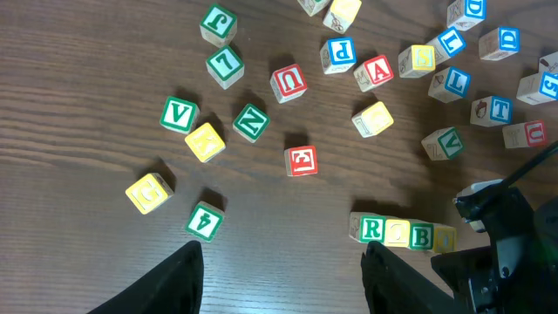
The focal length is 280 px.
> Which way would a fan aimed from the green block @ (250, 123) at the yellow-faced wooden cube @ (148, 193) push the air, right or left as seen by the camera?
left
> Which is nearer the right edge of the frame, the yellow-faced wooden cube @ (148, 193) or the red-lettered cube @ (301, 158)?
the red-lettered cube
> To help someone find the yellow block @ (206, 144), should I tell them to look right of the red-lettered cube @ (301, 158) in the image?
no
